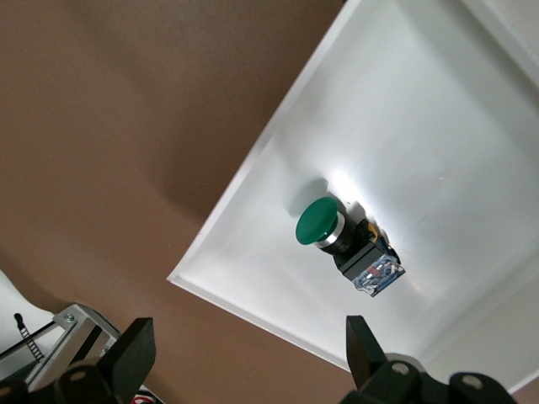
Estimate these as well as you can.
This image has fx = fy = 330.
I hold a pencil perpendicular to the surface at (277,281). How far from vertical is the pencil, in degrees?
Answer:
1
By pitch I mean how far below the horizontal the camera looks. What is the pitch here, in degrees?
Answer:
68
